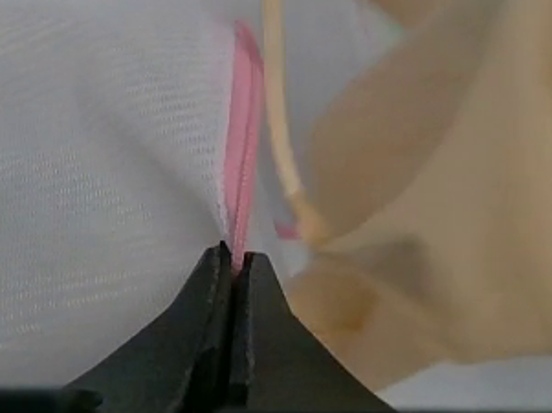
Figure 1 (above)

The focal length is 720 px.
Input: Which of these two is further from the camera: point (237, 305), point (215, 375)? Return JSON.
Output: {"result": "point (237, 305)"}
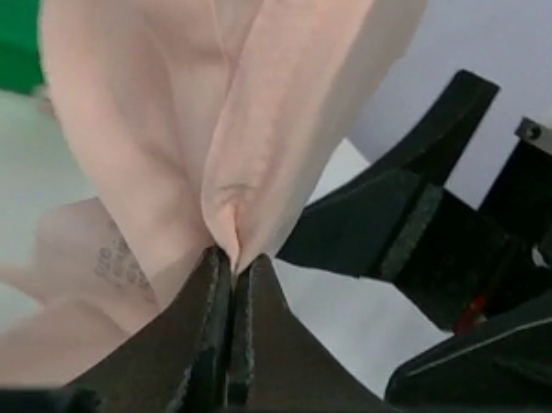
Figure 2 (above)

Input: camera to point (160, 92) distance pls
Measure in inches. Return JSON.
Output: {"result_in": 5.9}
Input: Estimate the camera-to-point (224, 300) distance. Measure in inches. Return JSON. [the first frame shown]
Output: {"result_in": 4.5}
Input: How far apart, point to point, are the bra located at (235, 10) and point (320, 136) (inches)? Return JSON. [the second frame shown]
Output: {"result_in": 1.1}
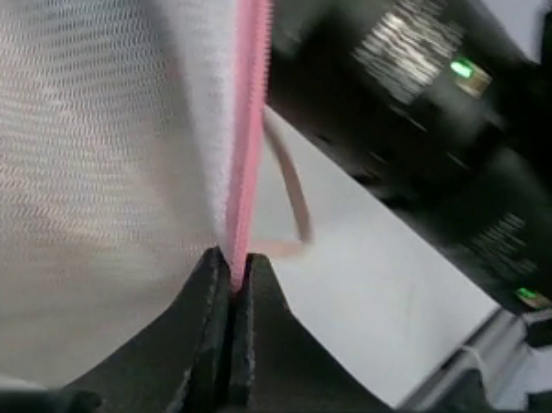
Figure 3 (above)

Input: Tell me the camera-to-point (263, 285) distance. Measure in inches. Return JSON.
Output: {"result_in": 4.8}
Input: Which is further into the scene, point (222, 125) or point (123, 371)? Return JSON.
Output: {"result": "point (222, 125)"}
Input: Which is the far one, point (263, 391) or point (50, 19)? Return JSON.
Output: {"result": "point (50, 19)"}
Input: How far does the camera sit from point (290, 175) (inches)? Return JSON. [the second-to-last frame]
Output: {"result_in": 5.3}
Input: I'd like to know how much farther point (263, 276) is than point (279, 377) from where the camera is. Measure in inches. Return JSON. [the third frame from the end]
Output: {"result_in": 1.7}
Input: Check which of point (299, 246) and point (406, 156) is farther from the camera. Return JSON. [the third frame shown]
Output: {"result": "point (299, 246)"}
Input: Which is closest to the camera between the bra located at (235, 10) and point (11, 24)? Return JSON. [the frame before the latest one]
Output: {"result": "bra located at (235, 10)"}
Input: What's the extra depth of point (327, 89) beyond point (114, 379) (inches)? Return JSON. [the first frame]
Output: {"result_in": 12.2}
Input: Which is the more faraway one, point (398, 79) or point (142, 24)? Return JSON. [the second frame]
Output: {"result": "point (398, 79)"}
